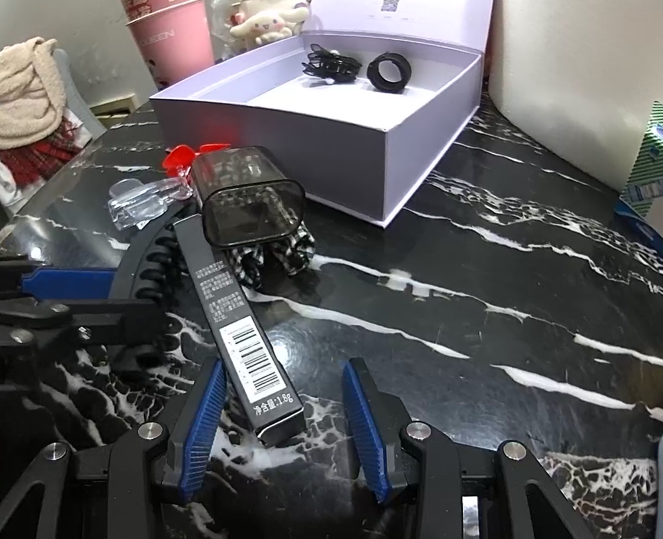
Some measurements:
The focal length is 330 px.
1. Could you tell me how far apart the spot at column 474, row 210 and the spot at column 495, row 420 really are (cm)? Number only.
12.5
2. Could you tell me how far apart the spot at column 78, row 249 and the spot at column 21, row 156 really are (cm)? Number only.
76.0
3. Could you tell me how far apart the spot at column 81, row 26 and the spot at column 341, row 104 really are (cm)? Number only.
102.4
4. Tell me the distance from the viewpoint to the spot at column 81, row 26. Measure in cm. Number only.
60.6
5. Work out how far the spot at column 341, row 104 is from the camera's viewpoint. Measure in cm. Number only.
29.4
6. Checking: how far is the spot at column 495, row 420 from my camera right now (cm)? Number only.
11.2
